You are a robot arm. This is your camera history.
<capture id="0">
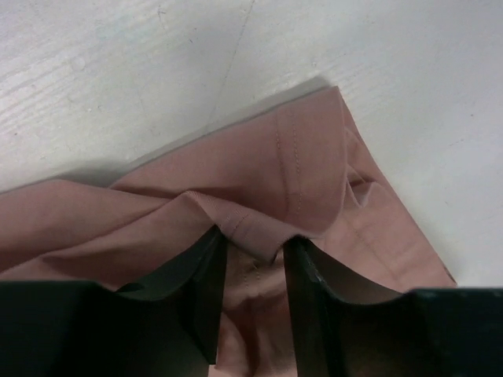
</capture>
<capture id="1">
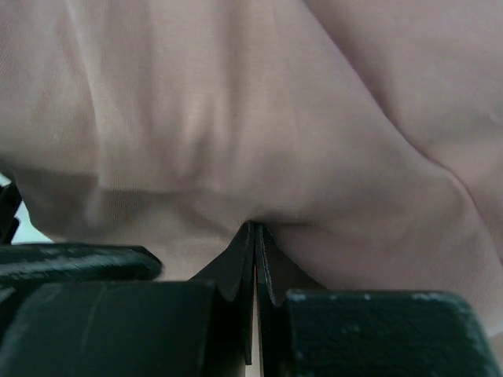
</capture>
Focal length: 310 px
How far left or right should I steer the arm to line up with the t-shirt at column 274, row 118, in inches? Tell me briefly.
I'd say 0.3 inches to the right.
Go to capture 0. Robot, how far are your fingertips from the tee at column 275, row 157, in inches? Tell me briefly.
roughly 1.5 inches
